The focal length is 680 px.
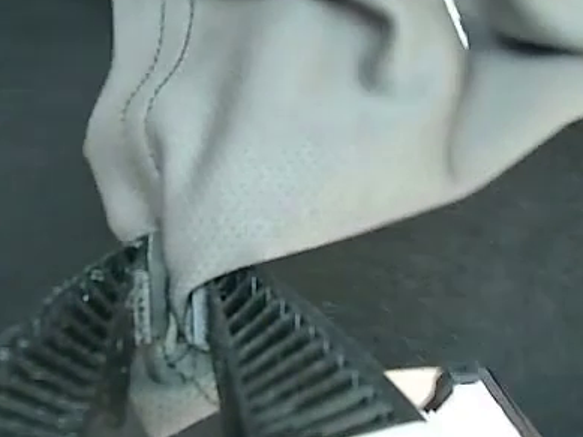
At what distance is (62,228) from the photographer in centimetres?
19.2

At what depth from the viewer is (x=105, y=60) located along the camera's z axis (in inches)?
6.82

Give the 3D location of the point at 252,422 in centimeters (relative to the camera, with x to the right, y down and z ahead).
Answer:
(-0.5, 2.7, 9.2)

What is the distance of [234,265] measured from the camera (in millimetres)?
128

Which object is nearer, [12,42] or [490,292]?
[12,42]

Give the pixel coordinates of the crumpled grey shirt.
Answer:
(295, 109)

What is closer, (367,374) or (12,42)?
(367,374)

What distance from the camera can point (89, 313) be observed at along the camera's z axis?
10.7cm

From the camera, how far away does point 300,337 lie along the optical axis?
107 millimetres

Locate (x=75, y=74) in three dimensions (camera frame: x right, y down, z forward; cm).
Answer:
(-5.7, -3.8, 17.3)

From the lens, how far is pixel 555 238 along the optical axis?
230 mm

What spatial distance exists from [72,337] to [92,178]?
0.303 feet

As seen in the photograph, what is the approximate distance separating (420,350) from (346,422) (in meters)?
0.16

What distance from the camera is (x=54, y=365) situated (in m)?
0.10

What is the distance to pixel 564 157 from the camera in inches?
8.60

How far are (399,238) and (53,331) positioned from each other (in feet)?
0.47

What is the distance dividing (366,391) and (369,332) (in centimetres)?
14.8

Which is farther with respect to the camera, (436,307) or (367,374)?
(436,307)
